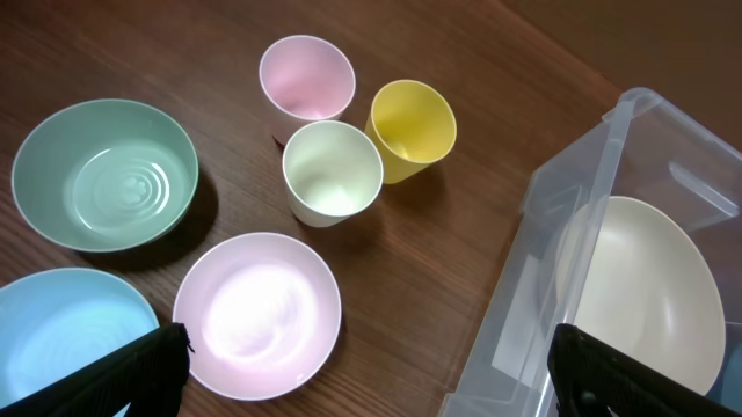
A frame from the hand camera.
**Question:** In a list sorted by increasing x-coordinate, would an object exactly at the image centre come after or before the blue bowl located at (75, 313)?
**Answer:** after

**Question:** With the least rotation, the arm should get the blue bowl located at (75, 313) off the edge of the image. Should the camera yaw left or right?
**Answer:** right

